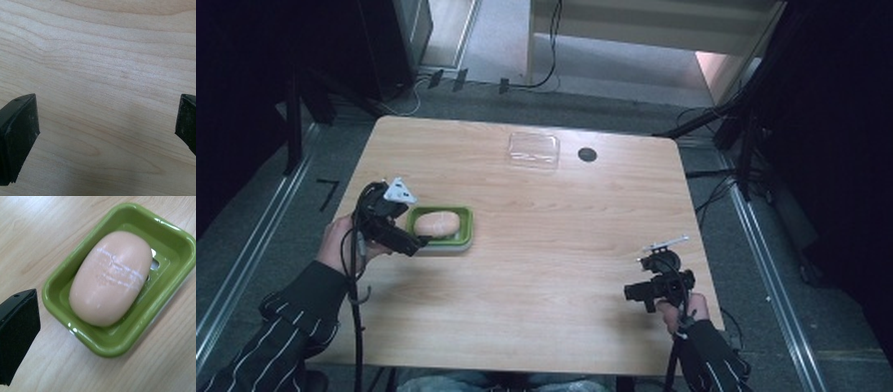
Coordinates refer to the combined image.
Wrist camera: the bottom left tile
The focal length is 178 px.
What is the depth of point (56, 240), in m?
0.212
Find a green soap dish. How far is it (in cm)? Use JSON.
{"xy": [180, 241], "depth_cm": 15.6}
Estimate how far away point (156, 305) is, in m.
0.141
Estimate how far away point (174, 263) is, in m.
0.170
